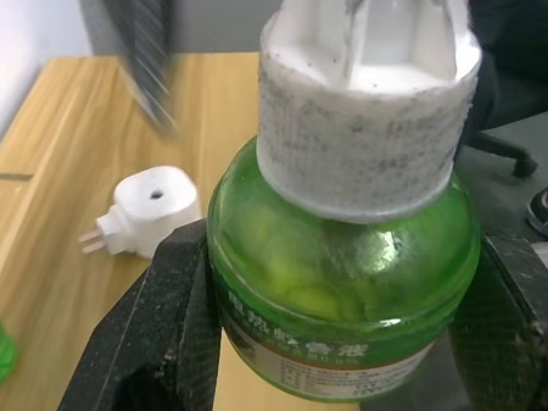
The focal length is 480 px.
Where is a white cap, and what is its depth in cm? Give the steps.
Pixel: (370, 54)
Edge pixels: (260, 57), (478, 65)
Size in the image = sqrt((478 - 260)^2 + (65 - 57)^2) = 218 px
True size ≈ 2.4 cm
Depth = focal length * true size / size in the image = 480 * 2.4 / 218 = 5.3 cm
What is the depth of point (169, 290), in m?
0.067
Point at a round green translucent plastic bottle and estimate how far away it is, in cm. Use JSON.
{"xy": [335, 307], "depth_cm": 6.1}
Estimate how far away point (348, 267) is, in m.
0.061
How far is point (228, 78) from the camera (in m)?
0.503
